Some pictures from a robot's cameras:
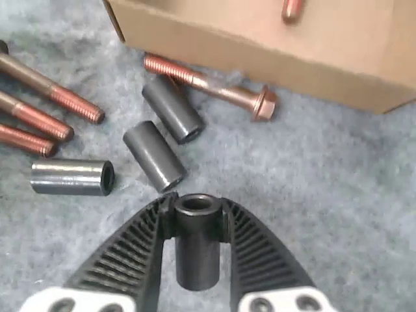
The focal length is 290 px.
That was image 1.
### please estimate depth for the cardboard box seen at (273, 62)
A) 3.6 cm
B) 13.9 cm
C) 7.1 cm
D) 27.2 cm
B) 13.9 cm

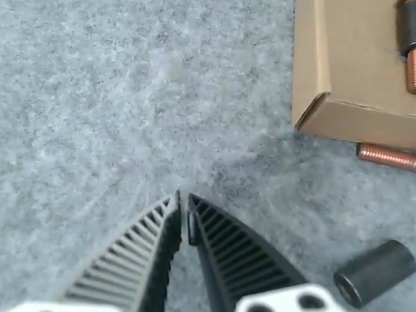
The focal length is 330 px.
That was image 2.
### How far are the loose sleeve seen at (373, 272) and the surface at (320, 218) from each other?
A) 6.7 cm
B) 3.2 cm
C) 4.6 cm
B) 3.2 cm

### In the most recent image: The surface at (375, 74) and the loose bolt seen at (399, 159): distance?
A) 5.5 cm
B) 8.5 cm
A) 5.5 cm

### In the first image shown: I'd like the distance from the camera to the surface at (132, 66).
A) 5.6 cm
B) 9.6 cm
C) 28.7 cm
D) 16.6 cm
D) 16.6 cm

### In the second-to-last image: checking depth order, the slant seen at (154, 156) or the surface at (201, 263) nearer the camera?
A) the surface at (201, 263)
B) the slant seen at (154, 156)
A) the surface at (201, 263)

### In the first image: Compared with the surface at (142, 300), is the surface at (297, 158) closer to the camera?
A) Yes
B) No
B) No

